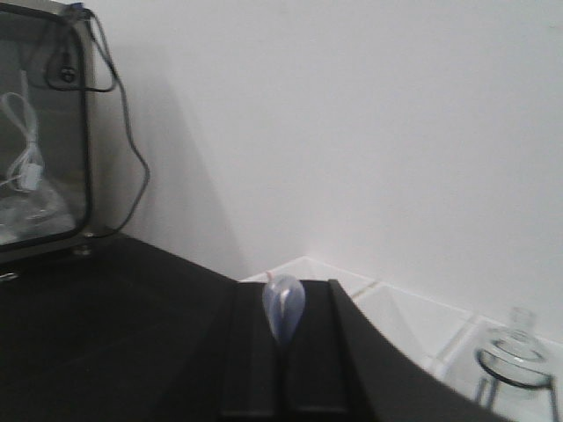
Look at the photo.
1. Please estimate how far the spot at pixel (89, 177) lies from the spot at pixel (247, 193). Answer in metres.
0.401 metres
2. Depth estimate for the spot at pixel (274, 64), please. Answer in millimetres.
824 millimetres
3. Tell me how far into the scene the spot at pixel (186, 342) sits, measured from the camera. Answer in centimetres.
72.3 centimetres
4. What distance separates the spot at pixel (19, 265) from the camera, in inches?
38.0 inches
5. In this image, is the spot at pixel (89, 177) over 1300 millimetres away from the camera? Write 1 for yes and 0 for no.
0
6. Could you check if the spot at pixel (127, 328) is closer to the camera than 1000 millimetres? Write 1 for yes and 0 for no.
1
